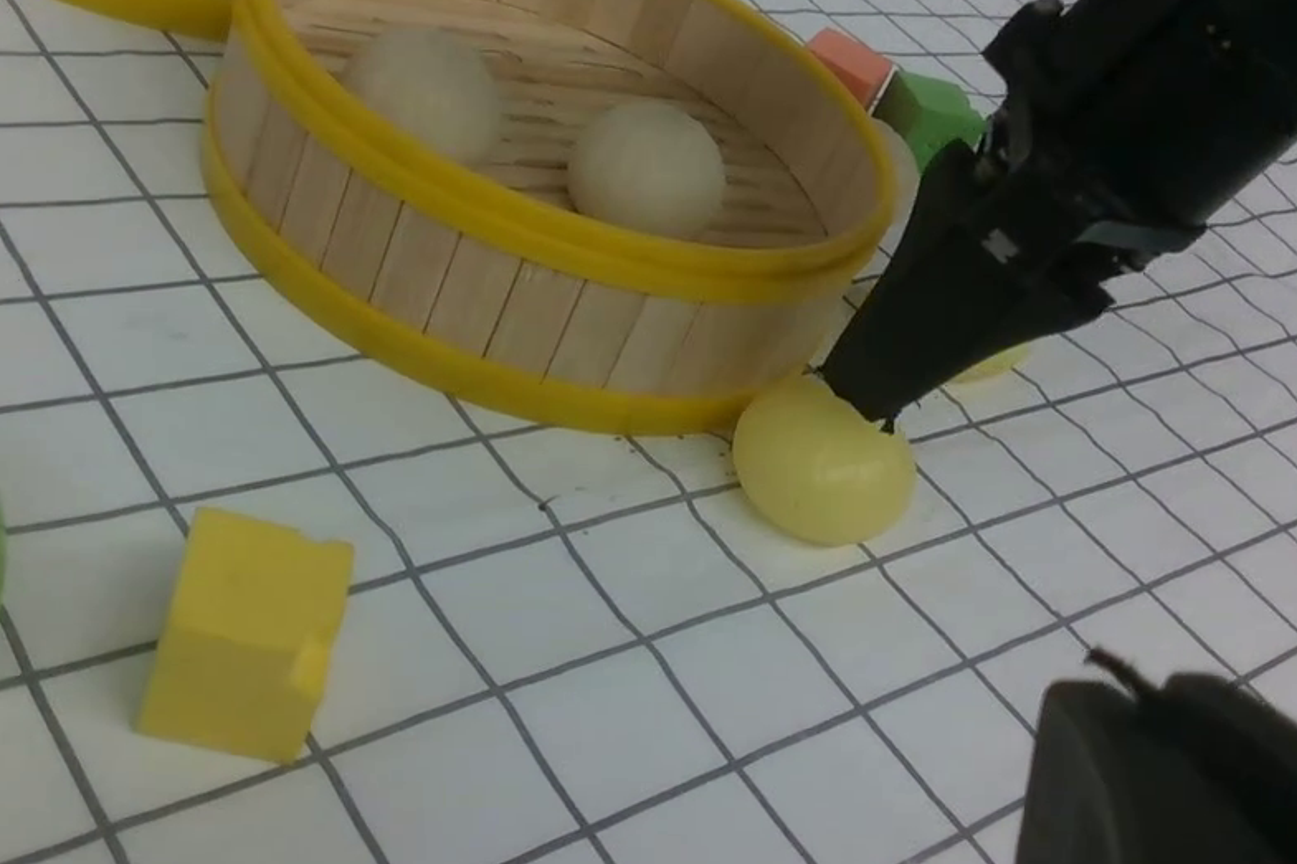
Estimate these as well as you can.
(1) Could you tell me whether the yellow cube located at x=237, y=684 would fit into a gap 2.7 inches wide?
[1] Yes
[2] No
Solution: 1
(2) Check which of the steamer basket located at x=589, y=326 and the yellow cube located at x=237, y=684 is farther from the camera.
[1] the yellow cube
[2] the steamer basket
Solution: 2
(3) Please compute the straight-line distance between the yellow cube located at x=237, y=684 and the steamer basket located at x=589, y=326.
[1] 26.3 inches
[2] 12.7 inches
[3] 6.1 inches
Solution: 3
